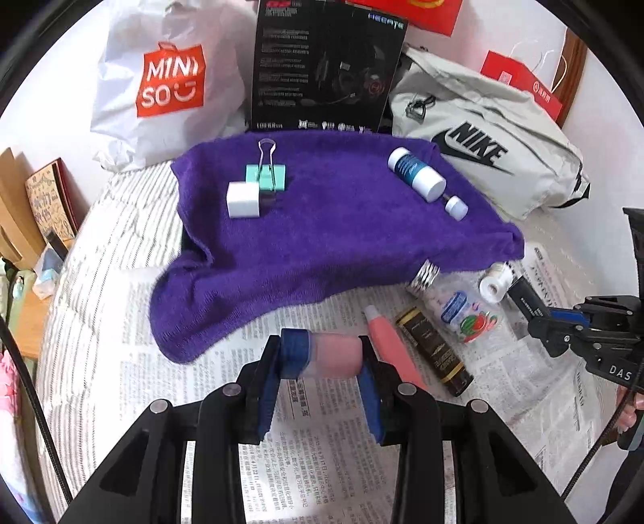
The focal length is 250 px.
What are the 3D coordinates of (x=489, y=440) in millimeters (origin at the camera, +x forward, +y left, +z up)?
(48, -51, -47)

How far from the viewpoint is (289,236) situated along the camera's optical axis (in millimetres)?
211

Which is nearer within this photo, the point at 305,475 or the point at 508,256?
the point at 305,475

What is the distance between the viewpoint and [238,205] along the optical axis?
20.0 centimetres

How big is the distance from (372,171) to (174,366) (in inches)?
11.87

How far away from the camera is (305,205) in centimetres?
23.6

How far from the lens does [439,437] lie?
0.168 feet

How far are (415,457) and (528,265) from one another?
1.103ft

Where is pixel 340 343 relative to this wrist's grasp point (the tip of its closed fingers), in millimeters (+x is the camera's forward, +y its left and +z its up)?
(-35, -9, 10)

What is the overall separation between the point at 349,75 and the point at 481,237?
0.29 m

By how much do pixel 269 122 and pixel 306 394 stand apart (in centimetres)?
36.6

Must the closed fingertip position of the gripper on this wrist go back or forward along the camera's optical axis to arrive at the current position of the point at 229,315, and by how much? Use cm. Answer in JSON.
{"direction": "forward", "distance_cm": 2.0}

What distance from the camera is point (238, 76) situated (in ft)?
0.77

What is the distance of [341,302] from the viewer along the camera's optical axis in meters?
0.19

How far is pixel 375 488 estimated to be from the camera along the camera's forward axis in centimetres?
10.8

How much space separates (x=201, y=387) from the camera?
136 millimetres

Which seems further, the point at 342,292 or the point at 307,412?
the point at 342,292

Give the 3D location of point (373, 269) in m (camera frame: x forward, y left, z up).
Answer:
(0.173, -0.039, 0.008)

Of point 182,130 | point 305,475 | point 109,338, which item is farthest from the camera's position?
point 182,130

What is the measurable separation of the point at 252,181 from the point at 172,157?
0.15 meters

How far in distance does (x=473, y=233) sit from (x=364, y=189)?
14.2 centimetres

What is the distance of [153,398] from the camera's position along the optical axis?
4.87 inches

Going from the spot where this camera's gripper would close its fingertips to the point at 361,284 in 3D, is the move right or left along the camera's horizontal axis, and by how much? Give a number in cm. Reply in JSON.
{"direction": "right", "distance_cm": 3.2}

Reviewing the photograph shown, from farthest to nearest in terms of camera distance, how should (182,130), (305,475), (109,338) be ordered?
(182,130) > (109,338) > (305,475)

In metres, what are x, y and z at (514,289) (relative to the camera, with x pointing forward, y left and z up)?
(0.156, -0.160, -0.008)

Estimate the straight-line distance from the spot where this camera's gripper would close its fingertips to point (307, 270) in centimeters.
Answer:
4.8

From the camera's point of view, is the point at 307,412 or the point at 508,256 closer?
the point at 307,412
